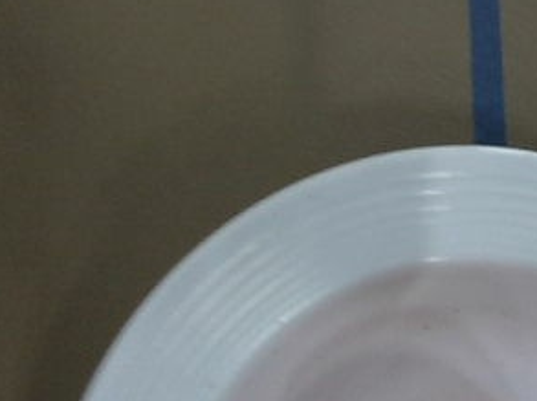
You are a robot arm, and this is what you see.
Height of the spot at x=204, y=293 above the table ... 38mm
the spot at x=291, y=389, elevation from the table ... 24mm
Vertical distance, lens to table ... 260mm
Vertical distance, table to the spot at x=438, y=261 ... 32mm
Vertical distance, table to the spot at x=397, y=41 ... 0mm
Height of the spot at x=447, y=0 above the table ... 0mm
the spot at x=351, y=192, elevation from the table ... 38mm
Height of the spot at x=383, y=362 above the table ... 22mm
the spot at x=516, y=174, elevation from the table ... 38mm
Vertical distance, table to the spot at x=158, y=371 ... 37mm
